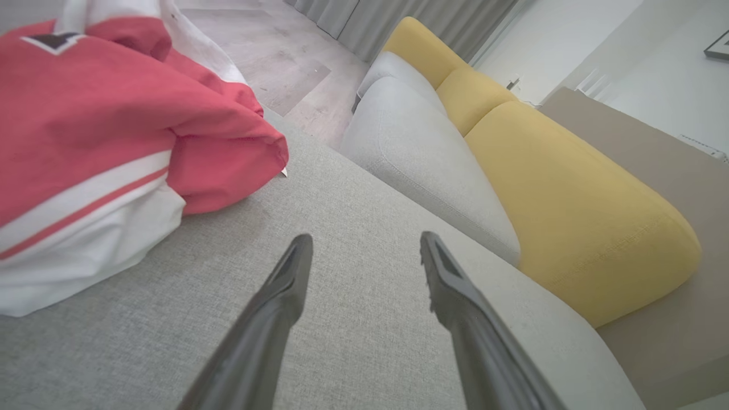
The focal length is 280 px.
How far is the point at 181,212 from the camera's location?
177 mm

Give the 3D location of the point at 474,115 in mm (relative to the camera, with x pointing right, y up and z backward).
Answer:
(676, 618, -1687)

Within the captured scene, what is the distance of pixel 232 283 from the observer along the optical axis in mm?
191

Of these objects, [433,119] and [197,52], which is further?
[433,119]

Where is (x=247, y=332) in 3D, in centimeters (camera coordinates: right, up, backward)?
(-2.7, -2.7, -6.3)

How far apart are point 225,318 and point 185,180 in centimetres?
9.2

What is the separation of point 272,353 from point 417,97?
1471 millimetres

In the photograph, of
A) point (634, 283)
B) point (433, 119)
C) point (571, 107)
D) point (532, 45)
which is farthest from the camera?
point (532, 45)

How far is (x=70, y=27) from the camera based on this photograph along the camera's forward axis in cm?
11.8

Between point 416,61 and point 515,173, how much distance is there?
2010 mm

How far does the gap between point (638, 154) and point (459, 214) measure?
3.084 feet

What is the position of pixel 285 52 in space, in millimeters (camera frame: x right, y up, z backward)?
(-533, 1124, -1870)

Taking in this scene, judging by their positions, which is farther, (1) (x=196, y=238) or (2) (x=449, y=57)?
(2) (x=449, y=57)

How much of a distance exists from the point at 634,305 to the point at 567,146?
1.828 ft

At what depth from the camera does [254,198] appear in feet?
0.83

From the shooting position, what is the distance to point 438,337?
0.27 meters

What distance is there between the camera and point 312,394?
17.5 cm

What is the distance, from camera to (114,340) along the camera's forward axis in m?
0.14

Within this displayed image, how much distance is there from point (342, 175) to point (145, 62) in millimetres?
265

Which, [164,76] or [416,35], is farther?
[416,35]

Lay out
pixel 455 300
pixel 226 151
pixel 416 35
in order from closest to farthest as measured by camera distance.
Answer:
pixel 455 300 < pixel 226 151 < pixel 416 35

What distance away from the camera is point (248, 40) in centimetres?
158.9

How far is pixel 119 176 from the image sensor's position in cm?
13.3
